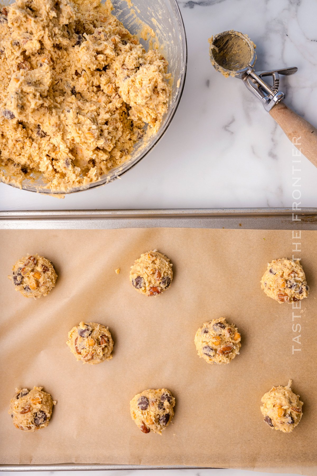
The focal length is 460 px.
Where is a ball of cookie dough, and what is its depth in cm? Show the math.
Location: (281, 408)
Edge pixels: (276, 387), (288, 433)
Size in pixels = √((288 − 276)² + (433 − 387)²) = 48 px
Real size ≈ 4.2 cm
Distance from the camera = focal length × real size / size in pixels = 460 × 4.2 / 48 = 40.2 cm
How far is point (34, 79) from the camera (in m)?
0.345
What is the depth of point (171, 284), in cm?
42.5
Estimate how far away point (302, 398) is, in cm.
42.1
